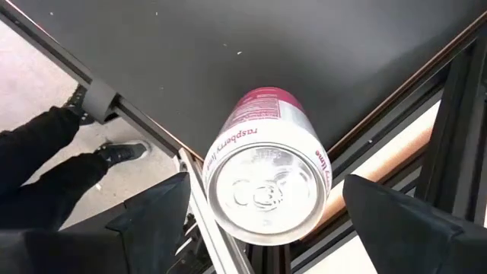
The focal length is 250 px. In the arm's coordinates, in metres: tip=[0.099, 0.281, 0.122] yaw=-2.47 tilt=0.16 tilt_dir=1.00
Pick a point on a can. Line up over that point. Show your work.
Can: pixel (268, 167)
Spot straight below the gripper: (270, 164)
Offset right in the image: about 0.000 m
Offset up in the image: about -0.002 m
Image right, in the arm's axes = (cos(yaw), sin(yaw)) = (cos(-2.47), sin(-2.47)) = (-0.783, -0.622)
Image up, in the arm's axes = (-sin(yaw), cos(yaw)) = (0.622, -0.783)
Move = offset right * image right + offset up * image up = 0.000 * (-0.783, -0.622) + (-0.002) * (0.622, -0.783) = (-0.001, 0.002) m
Target = tip + move = (0.099, 0.281) + (-0.001, 0.002) = (0.098, 0.283) m
Length of the move = sqrt((-0.001)^2 + 0.002^2) = 0.002 m
Lined up before the move (within 0.02 m)? 0.002 < 0.02, so yes
